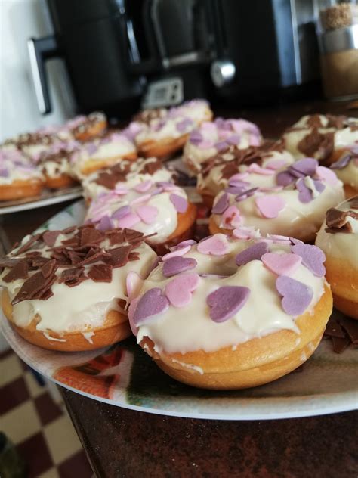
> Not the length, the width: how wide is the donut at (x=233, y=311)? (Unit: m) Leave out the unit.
0.074
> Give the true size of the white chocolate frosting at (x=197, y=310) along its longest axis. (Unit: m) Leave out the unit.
0.073
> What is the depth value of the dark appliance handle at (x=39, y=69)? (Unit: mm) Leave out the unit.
840
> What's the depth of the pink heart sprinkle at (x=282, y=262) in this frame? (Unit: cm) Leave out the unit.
25.3
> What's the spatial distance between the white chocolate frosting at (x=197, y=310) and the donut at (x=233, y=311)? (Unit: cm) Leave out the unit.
1.4
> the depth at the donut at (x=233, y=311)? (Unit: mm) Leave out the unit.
240
